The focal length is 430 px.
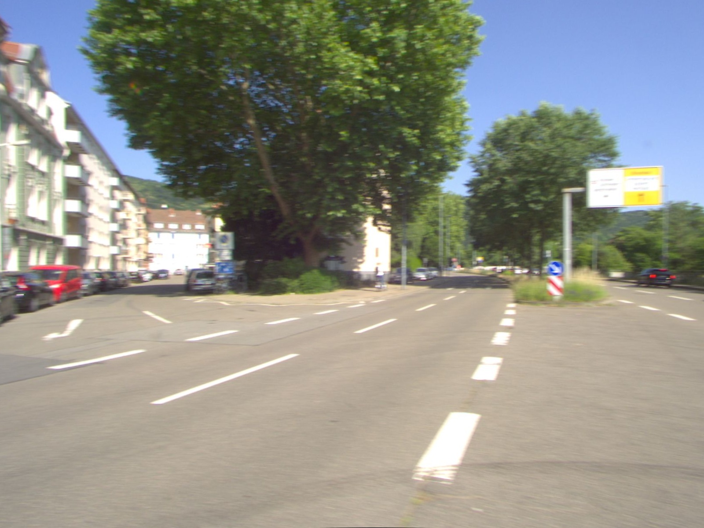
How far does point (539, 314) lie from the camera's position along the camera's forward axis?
13829 mm

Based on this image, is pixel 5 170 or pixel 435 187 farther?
pixel 435 187

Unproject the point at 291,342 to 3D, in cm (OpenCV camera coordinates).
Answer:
(-122, 157, 893)

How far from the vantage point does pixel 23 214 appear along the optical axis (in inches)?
1085

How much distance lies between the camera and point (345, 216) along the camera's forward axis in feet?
79.7

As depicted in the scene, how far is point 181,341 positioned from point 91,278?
2209cm

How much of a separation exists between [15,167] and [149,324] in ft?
67.5

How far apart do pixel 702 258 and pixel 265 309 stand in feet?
139

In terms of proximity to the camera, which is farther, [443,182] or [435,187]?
[435,187]

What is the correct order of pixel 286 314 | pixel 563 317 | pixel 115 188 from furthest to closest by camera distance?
1. pixel 115 188
2. pixel 286 314
3. pixel 563 317

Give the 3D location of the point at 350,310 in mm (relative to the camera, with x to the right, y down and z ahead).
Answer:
(-24, 1681, 16221)

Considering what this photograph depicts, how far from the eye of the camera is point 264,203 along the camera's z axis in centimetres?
2726

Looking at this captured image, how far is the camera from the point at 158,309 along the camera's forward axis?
16992mm

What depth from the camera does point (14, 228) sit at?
2617 cm

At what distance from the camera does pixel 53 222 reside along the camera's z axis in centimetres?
3320

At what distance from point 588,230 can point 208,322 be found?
97.5ft

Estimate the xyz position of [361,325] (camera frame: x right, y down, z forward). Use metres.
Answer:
(0.26, 1.61, 11.71)

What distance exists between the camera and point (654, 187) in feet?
82.6

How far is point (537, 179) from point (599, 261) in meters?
55.1

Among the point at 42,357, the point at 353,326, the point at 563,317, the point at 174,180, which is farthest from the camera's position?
the point at 174,180

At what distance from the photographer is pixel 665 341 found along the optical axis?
350 inches

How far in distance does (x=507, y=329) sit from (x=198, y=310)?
1135 cm

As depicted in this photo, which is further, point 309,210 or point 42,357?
point 309,210
